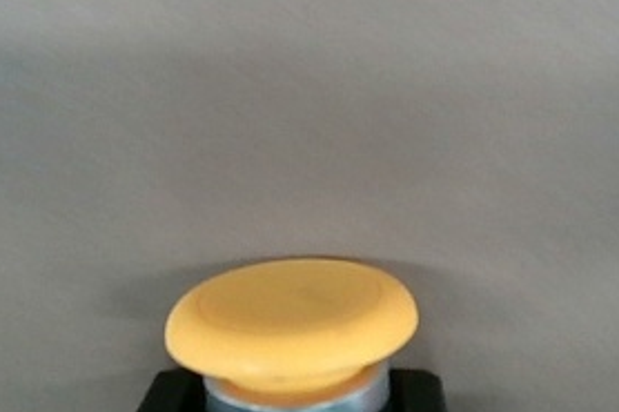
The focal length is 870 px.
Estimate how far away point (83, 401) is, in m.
0.155
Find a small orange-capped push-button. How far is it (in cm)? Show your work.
Pixel: (286, 330)
Edge pixels: (165, 332), (413, 332)
Size in the image = 413 - 165 = 248 px
Real size: about 3.7 cm
Depth = focal length * real size / size in the image = 870 * 3.7 / 248 = 13.0 cm
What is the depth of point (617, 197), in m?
0.147
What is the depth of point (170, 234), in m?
0.150
